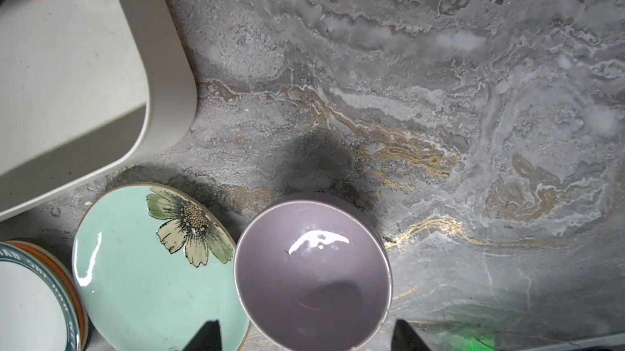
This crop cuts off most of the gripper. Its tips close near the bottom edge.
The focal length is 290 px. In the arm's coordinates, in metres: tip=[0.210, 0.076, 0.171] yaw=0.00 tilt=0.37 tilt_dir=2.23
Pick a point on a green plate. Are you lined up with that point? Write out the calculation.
Green plate: pixel (153, 249)
Where the gripper would land: (346, 200)
Error right in the picture: about -0.198 m
Error up in the picture: about -0.059 m
Picture right, in the arm's axes = (cos(yaw), sin(yaw)) = (cos(0.00), sin(0.00)) = (1.000, 0.000)
Picture up, in the arm's axes = (-sin(yaw), cos(yaw)) = (0.000, 1.000)
Move = error right * picture right + error up * picture up = -0.198 * (1.000, 0.000) + (-0.059) * (0.000, 1.000) = (-0.198, -0.059) m
New position = tip + move = (0.210, 0.076) + (-0.198, -0.059) = (0.012, 0.017) m
Distance to move = sqrt((-0.198)^2 + (-0.059)^2) = 0.207 m
Lined up (within 0.02 m)? 0.207 >= 0.02, so no
